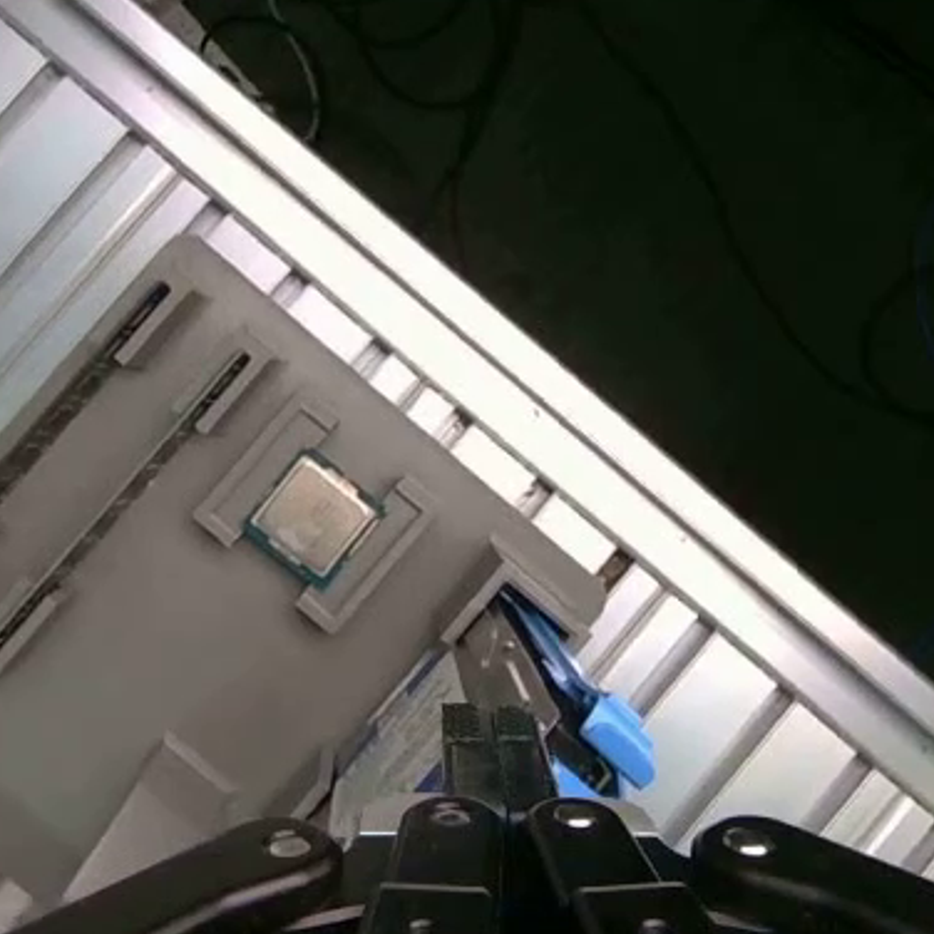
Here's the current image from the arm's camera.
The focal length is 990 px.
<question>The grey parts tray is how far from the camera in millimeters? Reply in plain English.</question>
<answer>Depth: 350mm.</answer>
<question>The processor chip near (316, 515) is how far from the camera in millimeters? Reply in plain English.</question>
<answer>Depth: 341mm.</answer>
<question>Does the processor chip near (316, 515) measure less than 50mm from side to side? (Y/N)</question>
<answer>Y</answer>
